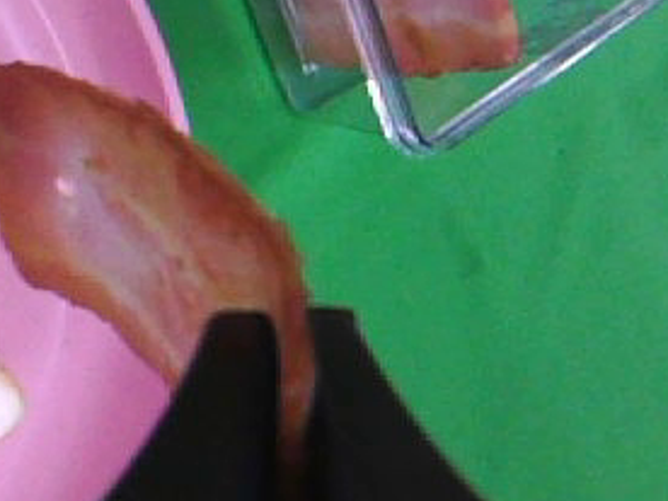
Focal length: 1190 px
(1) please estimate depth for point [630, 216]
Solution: 373 mm
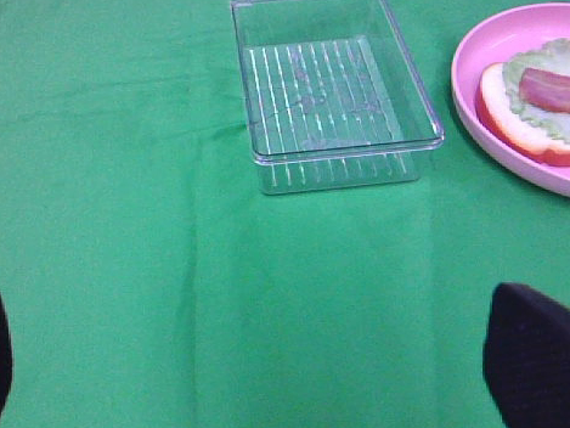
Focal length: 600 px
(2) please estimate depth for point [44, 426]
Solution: 347 mm
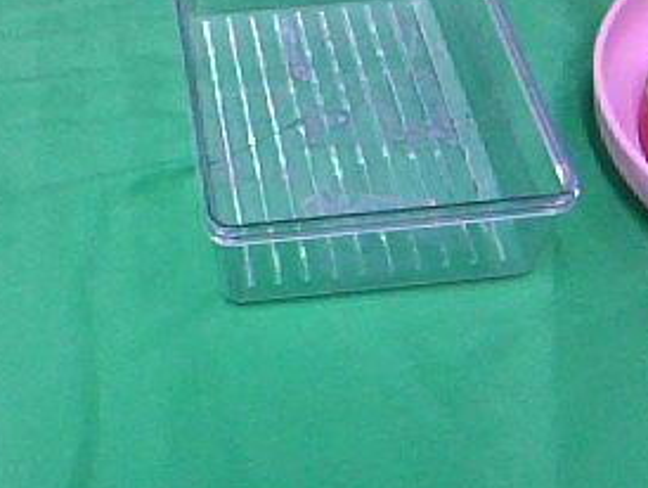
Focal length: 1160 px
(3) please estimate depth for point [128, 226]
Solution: 466 mm
